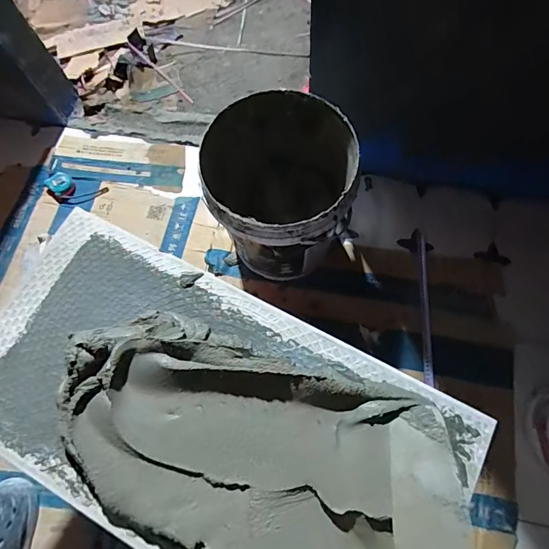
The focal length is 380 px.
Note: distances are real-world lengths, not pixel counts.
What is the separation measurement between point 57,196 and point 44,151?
19.0 cm

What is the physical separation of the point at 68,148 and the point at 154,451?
1.012 metres

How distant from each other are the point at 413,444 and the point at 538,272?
28.89 inches

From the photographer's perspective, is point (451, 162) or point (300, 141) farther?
point (451, 162)

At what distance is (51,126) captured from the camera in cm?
118.9

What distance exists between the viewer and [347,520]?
530 millimetres

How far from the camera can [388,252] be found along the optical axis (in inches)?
40.75

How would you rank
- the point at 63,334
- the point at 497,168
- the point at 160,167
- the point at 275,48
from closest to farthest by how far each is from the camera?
1. the point at 63,334
2. the point at 497,168
3. the point at 160,167
4. the point at 275,48

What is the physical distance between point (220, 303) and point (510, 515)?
2.592 ft

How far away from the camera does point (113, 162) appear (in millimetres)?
1171

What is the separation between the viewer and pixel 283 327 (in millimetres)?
631

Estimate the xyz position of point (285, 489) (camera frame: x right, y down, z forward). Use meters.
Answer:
(0.015, 0.307, 0.548)

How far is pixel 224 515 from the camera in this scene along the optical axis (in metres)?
0.533

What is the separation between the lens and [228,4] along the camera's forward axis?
1358mm

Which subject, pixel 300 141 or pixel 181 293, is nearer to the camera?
pixel 181 293

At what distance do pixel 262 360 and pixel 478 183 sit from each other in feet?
2.788

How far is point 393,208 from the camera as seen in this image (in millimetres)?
1125

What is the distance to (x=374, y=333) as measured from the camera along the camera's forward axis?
3.123 feet

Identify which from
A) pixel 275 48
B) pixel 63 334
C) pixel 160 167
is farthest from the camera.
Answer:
pixel 275 48

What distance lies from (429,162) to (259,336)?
719 millimetres

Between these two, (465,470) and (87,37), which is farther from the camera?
(87,37)

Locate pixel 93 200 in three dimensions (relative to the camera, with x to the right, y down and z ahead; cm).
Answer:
(-52.8, -21.6, 111.9)

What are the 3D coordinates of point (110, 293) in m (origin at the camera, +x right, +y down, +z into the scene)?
(-0.285, 0.033, 0.664)
